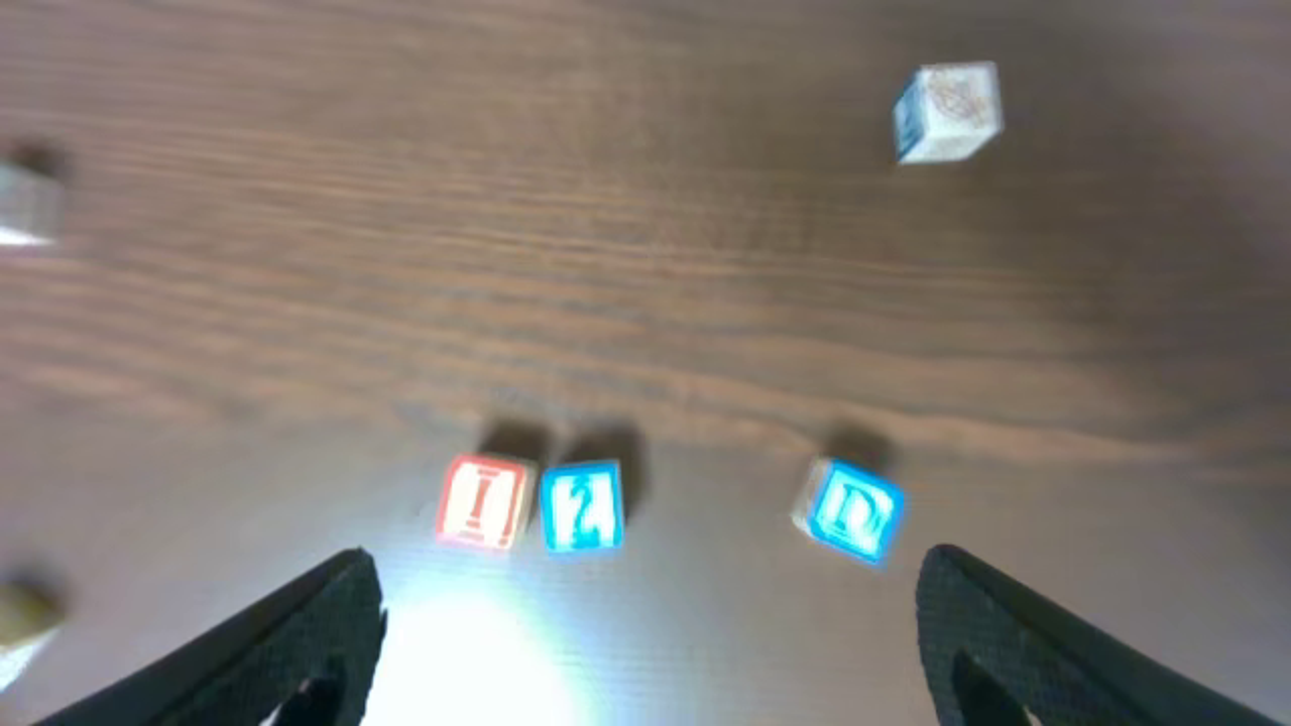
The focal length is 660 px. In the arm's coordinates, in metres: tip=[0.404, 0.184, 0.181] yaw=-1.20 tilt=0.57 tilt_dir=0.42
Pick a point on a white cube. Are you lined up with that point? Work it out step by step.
White cube: at (29, 190)
Going straight down, the gripper lands at: (653, 500)
Offset right in the image ≈ -0.285 m
Offset up in the image ≈ 0.137 m
Image right, in the arm's axes = (cos(yaw), sin(yaw)) = (cos(-1.20), sin(-1.20)) = (0.362, -0.932)
Image up, in the arm's axes = (-sin(yaw), cos(yaw)) = (0.932, 0.362)
Move = offset right * image right + offset up * image up = -0.285 * (0.362, -0.932) + 0.137 * (0.932, 0.362) = (0.025, 0.315) m
Target = tip + move = (0.404, 0.184) + (0.025, 0.315) = (0.429, 0.499) m
Distance to move = sqrt(0.025^2 + 0.315^2) = 0.316 m
Lined up (within 0.02 m)? 0.316 >= 0.02, so no
